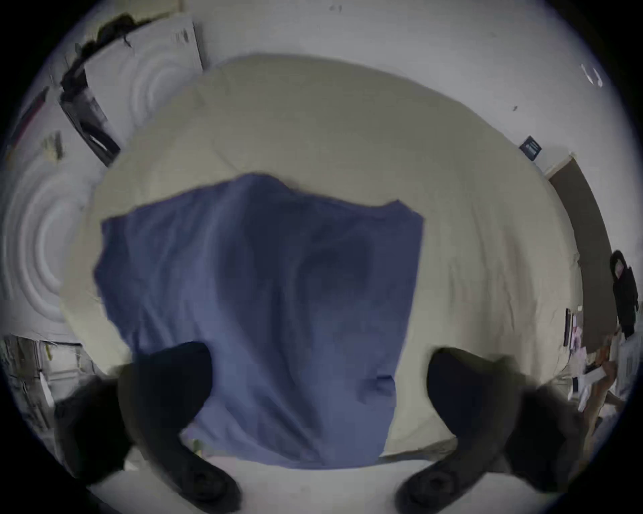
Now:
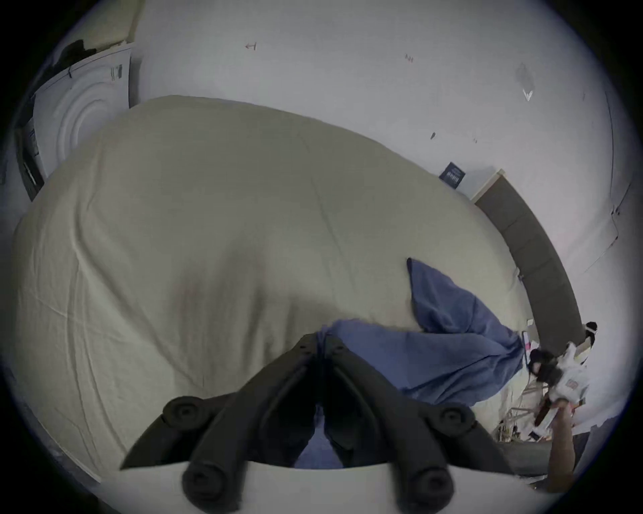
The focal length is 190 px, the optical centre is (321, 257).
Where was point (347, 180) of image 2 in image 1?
[468, 151]
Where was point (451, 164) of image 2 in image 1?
[530, 137]
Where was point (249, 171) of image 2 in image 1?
[403, 135]
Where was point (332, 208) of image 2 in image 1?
[469, 178]
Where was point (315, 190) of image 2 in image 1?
[454, 160]
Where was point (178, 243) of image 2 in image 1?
[381, 196]
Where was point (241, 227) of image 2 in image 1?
[423, 188]
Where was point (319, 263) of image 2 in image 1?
[473, 223]
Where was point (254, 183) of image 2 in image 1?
[413, 148]
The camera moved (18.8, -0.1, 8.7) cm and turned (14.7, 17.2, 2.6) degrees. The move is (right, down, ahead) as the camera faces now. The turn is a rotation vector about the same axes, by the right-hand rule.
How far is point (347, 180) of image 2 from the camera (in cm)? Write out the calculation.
In image 1: (468, 151)
Lens distortion: too large to triangulate
Depth by eye: about 43.0 cm
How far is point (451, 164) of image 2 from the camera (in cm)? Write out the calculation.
In image 1: (530, 137)
Lens distortion: too large to triangulate
Depth by eye: about 90.0 cm
